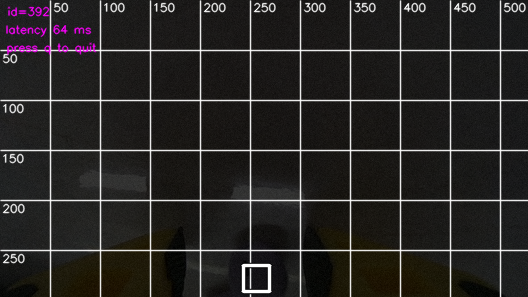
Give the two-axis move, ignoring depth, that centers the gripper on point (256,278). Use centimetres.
0.3 right, 0.4 down
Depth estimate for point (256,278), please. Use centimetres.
8.8
